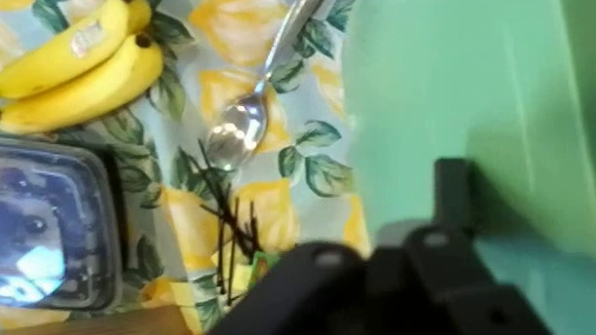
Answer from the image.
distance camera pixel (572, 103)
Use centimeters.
Roughly 12.2 cm from the viewpoint.
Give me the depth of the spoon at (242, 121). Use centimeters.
It's 58.0 cm away.
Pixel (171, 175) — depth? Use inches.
Roughly 23.9 in from the viewpoint.
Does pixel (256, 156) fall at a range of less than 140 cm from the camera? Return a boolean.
True
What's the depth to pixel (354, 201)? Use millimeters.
I'd say 579 mm.
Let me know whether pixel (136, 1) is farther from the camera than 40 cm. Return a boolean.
True
